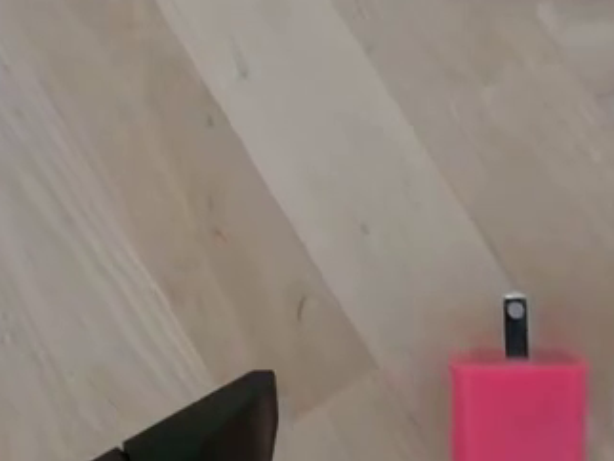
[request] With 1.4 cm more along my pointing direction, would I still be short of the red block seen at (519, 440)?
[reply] Yes.
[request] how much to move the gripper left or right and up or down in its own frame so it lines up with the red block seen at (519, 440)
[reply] Right by 2.1 cm and down by 2.9 cm.
